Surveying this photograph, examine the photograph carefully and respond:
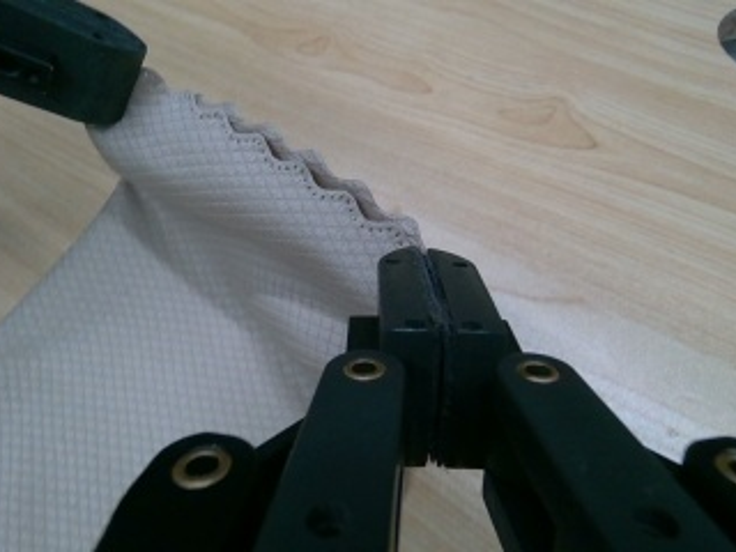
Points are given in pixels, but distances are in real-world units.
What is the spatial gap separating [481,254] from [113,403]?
4.64 inches

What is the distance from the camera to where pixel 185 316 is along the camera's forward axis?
15.9cm

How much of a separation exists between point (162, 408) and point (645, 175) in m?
0.17

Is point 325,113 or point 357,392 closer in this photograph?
point 357,392

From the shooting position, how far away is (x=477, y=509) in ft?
0.41

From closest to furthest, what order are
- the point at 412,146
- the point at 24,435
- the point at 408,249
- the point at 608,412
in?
the point at 608,412 < the point at 408,249 < the point at 24,435 < the point at 412,146

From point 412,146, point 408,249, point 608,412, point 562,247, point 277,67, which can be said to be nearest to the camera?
point 608,412

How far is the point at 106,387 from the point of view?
0.14 m

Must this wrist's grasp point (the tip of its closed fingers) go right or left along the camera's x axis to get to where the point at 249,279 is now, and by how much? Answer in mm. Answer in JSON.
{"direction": "left", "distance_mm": 46}

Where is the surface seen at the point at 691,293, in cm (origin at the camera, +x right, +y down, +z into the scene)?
(9.8, 0.5, 14.8)

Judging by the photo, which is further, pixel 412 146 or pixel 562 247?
pixel 412 146

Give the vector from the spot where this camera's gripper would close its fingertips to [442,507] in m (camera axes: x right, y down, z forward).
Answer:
(0.007, 0.053, 0.015)

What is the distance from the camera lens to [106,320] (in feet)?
0.52

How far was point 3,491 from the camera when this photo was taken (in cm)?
13.9

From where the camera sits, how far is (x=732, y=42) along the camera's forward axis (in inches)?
8.39

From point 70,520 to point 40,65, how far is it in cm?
10.7

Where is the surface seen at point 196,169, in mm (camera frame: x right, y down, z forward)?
(-41, -26, 120)

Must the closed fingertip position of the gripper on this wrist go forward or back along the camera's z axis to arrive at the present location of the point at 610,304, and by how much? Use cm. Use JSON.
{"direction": "forward", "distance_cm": 3.7}

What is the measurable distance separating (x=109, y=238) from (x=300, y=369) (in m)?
0.08

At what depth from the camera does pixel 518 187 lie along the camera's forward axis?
0.17 meters

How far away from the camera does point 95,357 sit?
15.1cm

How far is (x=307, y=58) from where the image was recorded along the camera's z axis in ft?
0.71

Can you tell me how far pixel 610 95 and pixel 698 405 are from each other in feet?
0.39

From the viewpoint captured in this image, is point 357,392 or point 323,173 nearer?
point 357,392

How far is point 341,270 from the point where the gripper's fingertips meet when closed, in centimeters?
1.9

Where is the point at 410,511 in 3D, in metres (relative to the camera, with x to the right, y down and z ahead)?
(0.011, 0.060, 0.127)

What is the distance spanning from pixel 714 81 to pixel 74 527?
0.25 metres
